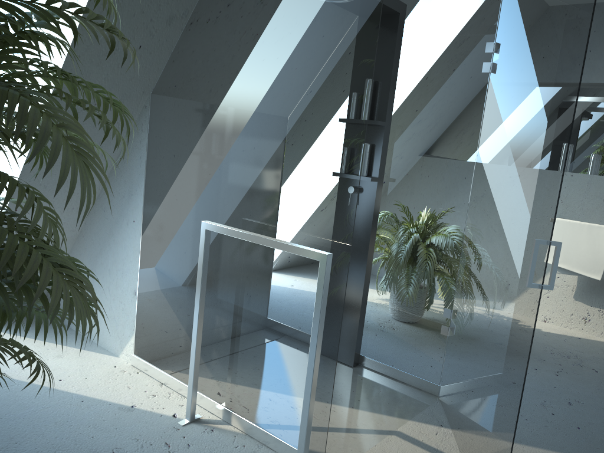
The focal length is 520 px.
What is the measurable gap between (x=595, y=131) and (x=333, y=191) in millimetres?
3194

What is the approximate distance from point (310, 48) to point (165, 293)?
1315 millimetres

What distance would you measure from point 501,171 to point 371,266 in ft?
3.29

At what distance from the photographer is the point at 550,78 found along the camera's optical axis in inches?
67.7

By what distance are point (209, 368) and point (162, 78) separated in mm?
1332

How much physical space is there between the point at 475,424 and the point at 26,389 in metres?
1.93

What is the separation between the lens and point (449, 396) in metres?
2.49

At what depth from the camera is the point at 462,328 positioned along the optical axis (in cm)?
242

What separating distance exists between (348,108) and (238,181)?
0.59 meters

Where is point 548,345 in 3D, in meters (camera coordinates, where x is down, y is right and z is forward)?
(0.84, 1.75, 3.72)

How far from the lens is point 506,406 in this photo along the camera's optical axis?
69.1 inches

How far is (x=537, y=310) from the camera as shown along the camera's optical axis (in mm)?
1601

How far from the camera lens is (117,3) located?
204 cm

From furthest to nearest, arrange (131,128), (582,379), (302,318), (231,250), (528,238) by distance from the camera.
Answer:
(582,379) → (131,128) → (231,250) → (302,318) → (528,238)

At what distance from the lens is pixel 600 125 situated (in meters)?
4.06

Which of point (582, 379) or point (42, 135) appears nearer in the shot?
point (42, 135)

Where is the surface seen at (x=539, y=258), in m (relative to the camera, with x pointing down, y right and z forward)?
(0.10, 0.74, 1.63)

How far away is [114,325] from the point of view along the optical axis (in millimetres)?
2770

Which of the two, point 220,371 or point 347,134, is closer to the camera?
point 347,134

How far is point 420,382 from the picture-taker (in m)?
2.77

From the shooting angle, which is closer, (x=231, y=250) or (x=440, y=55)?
(x=231, y=250)

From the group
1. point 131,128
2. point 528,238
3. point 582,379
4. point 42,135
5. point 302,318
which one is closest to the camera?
point 42,135

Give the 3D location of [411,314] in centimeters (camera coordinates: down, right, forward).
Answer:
(47, 58, 278)
